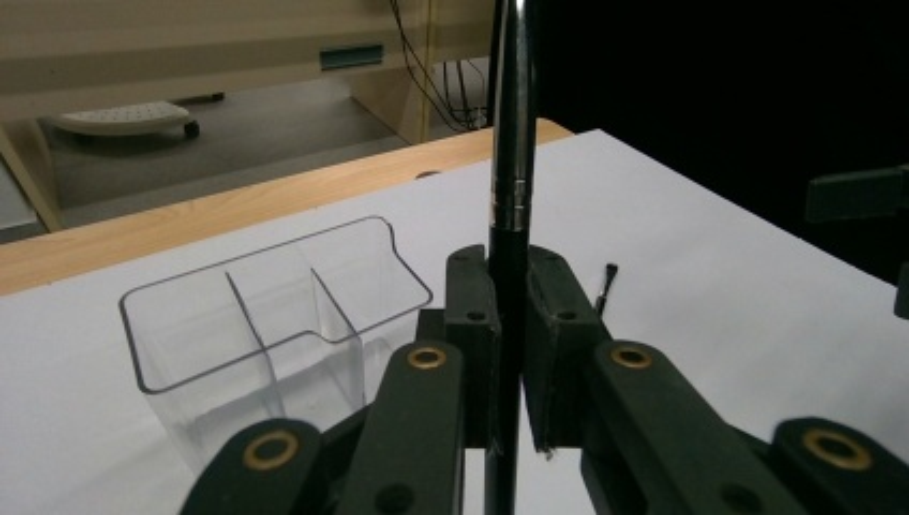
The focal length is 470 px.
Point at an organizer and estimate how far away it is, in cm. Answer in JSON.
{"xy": [329, 312], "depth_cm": 24.2}
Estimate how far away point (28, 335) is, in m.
0.29
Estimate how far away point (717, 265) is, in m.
0.42
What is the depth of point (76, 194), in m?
1.40
